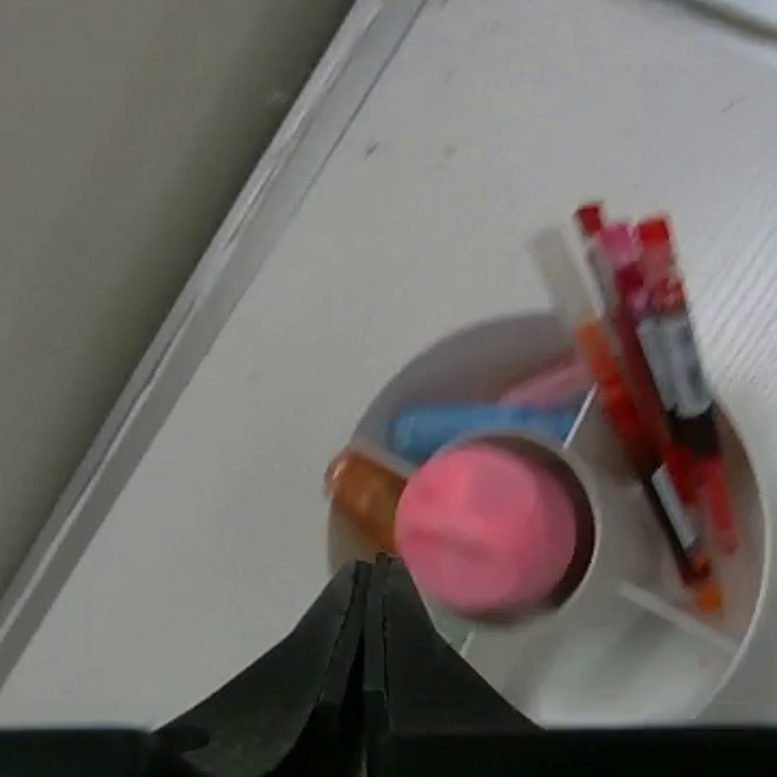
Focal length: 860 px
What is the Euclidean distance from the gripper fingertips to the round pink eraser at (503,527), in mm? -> ~68 mm
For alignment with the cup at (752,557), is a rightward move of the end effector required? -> yes
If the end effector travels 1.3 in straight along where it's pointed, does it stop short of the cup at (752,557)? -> yes
